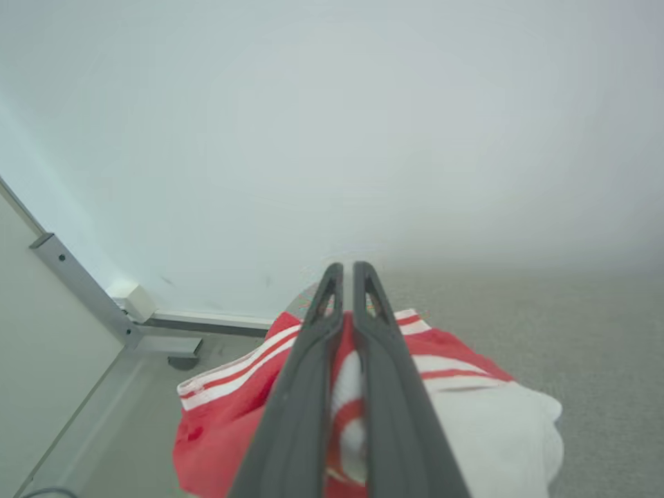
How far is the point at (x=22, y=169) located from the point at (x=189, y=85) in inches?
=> 15.1 inches
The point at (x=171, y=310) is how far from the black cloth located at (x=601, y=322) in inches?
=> no black cloth in this image
